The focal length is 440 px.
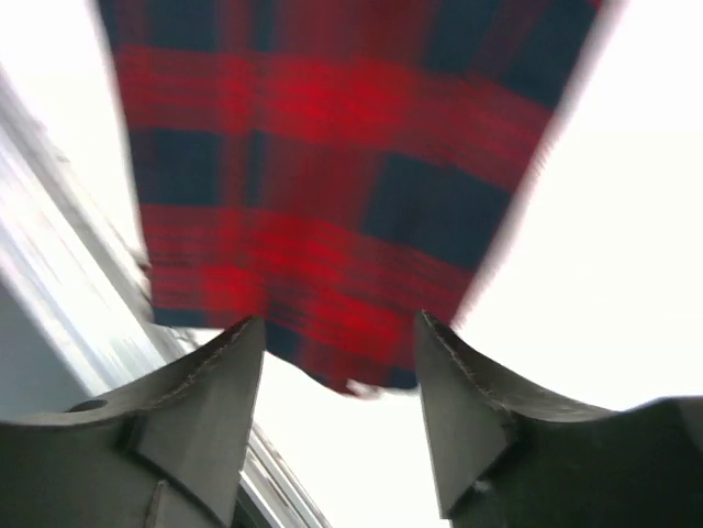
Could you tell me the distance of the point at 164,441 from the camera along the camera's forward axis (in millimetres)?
72

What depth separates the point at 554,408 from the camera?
0.068 m

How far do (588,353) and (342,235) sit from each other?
149mm

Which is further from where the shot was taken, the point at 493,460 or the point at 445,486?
the point at 445,486

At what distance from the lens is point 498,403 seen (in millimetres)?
73

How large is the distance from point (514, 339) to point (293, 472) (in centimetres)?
19.4

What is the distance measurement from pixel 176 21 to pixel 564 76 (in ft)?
0.631

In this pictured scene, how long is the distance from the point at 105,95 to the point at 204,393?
0.281m

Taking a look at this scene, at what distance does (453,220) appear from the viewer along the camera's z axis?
0.214 metres

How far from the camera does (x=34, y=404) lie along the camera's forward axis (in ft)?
1.332

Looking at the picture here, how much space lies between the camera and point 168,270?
0.266 meters

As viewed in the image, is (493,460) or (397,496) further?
(397,496)

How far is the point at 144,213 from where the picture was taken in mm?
256

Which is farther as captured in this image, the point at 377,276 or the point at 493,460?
the point at 377,276

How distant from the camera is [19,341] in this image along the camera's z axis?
1.275 ft

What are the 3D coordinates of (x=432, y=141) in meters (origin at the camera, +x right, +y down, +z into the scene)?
(0.037, -0.059, 0.205)

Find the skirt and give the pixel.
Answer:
[319, 187]

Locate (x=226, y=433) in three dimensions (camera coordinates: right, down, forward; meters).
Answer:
(-0.031, 0.041, 0.105)
